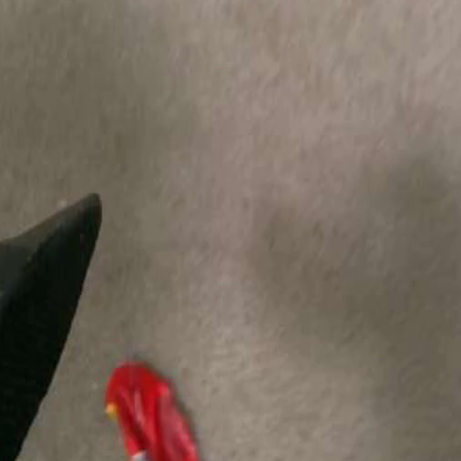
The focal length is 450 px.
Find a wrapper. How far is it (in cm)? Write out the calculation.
Position in the image: (154, 431)
Edge pixels: (124, 442), (187, 421)
Span in pixels = √((187 - 124)² + (442 - 421)²) = 66 px
Real span ≈ 3.1 cm
Distance from the camera = focal length × real span / span in pixels = 450 × 3.1 / 66 = 21.1 cm
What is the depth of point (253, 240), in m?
0.244
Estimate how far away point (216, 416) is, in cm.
22.8
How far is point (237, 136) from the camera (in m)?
0.253
